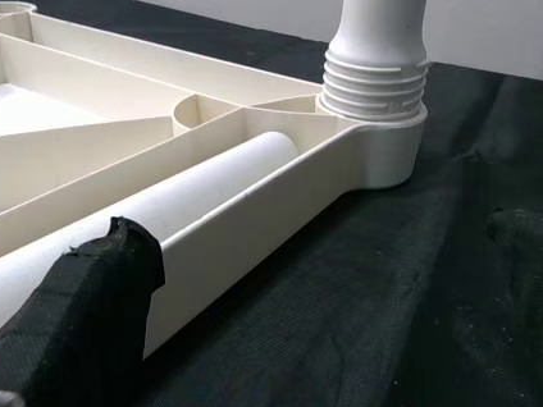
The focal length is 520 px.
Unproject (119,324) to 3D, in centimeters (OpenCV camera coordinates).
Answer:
(-2.3, 1.9, 8.3)

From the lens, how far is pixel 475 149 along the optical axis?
0.302 metres

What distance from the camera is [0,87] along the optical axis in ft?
1.177

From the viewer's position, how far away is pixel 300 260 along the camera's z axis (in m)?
0.200

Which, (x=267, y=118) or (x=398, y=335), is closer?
(x=398, y=335)

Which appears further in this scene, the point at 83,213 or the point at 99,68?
the point at 99,68

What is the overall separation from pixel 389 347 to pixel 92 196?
124 mm

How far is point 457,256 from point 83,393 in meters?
0.164

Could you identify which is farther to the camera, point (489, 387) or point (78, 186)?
point (78, 186)

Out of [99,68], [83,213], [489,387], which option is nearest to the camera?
[489,387]

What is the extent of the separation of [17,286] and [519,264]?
0.433 feet

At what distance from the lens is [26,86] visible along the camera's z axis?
35.4 centimetres

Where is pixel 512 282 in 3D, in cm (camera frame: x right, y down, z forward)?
(4.4, 1.4, 9.5)

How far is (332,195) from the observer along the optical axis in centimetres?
22.0

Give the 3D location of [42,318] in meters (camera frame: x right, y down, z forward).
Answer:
(-0.029, 0.015, 0.070)

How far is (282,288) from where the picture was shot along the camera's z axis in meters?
0.185

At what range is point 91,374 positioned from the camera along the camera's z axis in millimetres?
74

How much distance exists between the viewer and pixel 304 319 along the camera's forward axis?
6.76 inches

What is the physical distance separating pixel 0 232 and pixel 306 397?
11.8 cm

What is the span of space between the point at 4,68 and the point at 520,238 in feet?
1.199

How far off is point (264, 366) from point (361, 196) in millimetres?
113

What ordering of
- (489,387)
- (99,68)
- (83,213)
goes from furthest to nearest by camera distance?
(99,68), (83,213), (489,387)

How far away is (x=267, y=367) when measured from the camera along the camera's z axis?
154mm
